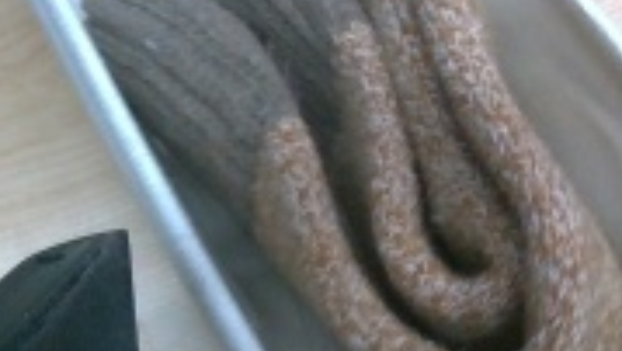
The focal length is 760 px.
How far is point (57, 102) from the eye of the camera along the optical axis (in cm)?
28.4

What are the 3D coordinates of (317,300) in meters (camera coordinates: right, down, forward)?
(0.002, 0.025, 0.148)

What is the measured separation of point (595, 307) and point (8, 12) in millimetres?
249

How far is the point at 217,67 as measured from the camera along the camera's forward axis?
0.175 meters

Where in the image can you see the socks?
(411, 224)

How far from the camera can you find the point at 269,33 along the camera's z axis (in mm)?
199

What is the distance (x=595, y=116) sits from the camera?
0.588 ft

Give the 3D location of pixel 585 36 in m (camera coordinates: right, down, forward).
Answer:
(0.065, -0.032, 0.177)

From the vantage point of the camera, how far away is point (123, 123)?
0.520 feet

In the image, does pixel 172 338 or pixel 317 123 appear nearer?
pixel 317 123

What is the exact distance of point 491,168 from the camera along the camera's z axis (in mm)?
151

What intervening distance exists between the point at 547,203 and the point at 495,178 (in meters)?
0.012

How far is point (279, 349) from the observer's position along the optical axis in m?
0.234

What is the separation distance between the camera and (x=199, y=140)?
179mm

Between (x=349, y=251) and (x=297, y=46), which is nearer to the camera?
(x=349, y=251)

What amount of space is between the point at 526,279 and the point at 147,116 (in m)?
0.099

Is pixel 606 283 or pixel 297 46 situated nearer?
pixel 606 283
